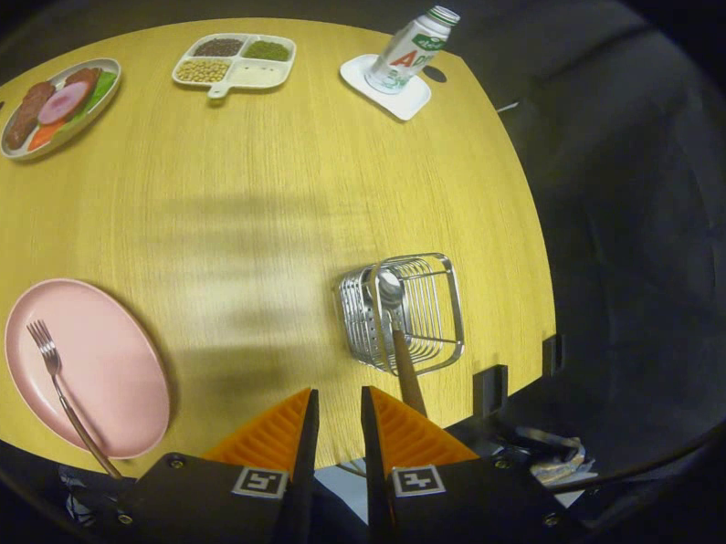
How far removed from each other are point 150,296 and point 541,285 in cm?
55.8

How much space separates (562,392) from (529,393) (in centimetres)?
14.5

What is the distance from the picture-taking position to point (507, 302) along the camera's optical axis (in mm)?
410

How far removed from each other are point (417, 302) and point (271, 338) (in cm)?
17.0

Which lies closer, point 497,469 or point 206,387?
point 497,469

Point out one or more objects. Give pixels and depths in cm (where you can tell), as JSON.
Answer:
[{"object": "fork", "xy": [54, 370]}, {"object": "spoon", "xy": [389, 290], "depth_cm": 32.8}, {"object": "divided dish", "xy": [236, 62], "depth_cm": 28.2}, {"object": "pink plate", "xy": [103, 374], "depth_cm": 18.1}, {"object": "bottle", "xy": [412, 49]}, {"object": "food plate", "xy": [61, 106]}]

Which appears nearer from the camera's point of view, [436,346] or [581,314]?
[436,346]

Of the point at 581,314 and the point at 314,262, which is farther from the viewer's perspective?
the point at 581,314

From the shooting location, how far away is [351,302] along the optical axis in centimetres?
27.5

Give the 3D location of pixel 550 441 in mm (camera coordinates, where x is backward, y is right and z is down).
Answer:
(-658, 608, 606)

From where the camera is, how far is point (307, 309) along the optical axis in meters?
0.29

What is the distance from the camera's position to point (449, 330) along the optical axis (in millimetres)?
356

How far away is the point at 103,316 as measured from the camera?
0.622 feet

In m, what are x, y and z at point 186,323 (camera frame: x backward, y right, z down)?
(-0.236, -0.160, 0.054)

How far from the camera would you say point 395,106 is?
382 millimetres

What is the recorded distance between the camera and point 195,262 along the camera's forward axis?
249mm

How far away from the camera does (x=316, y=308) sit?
0.954 ft

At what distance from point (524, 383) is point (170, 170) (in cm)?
59.9
